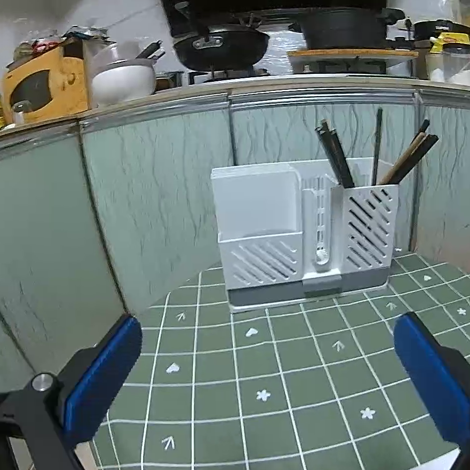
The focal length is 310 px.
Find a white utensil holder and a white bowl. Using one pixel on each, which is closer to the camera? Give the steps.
White utensil holder: at (298, 235), depth ≈ 38.1 cm
White bowl: at (120, 84), depth ≈ 67.2 cm
Depths: 38.1 < 67.2
Closer: white utensil holder
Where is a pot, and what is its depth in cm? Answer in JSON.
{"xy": [342, 28], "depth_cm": 75.7}
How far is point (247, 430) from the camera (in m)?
0.25
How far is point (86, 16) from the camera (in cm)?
105.5
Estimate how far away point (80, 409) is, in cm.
6.0
